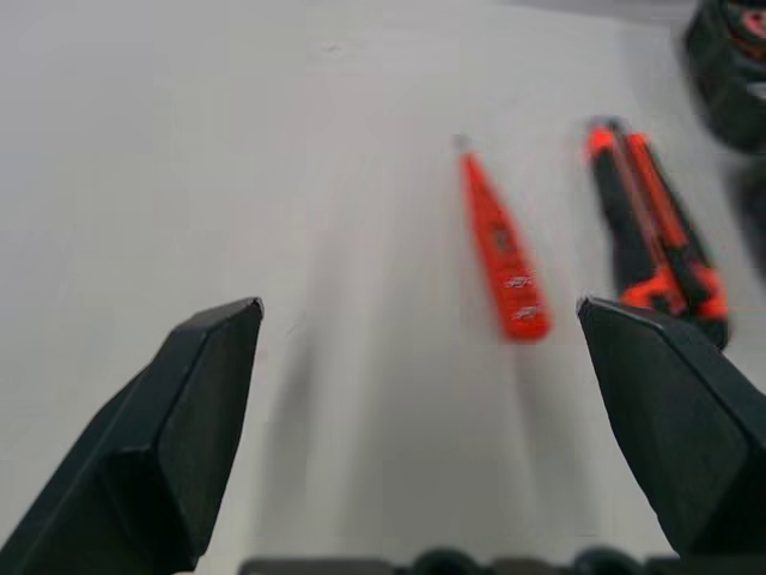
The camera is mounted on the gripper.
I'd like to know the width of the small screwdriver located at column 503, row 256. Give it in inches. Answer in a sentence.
A grasp on the small screwdriver located at column 503, row 256 requires a jaw opening of about 0.7 in.
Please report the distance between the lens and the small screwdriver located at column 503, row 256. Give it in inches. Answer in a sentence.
The camera is separated from the small screwdriver located at column 503, row 256 by 7.4 in.
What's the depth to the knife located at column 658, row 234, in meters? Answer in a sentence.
In this image, the depth of the knife located at column 658, row 234 is roughly 0.197 m.
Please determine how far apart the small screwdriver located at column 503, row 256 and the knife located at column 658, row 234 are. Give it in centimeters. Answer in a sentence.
The distance separating the small screwdriver located at column 503, row 256 and the knife located at column 658, row 234 is roughly 6.9 cm.
